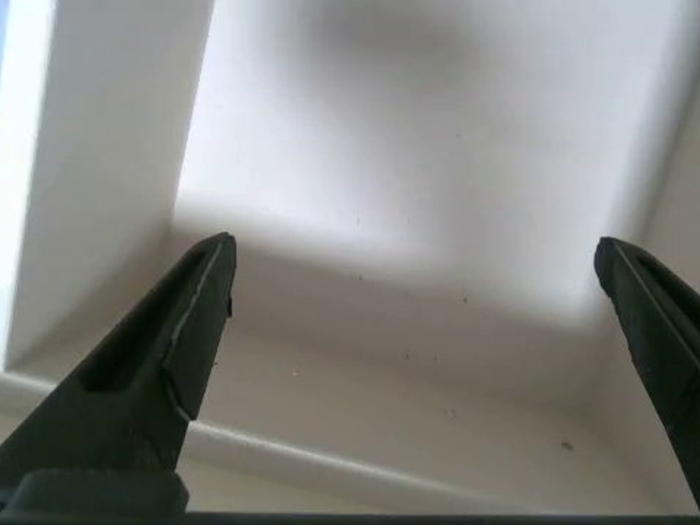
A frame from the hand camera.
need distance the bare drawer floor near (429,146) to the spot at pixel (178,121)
My estimate is 165 mm.
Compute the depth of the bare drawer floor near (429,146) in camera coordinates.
320 mm.
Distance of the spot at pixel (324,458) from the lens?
Around 218 mm.
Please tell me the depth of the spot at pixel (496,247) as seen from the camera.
Maybe 325 mm.
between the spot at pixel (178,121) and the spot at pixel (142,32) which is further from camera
The more distant is the spot at pixel (178,121).
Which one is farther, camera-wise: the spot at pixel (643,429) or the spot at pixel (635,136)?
The spot at pixel (635,136) is further.
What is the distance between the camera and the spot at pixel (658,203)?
Roughly 290 mm from the viewpoint.
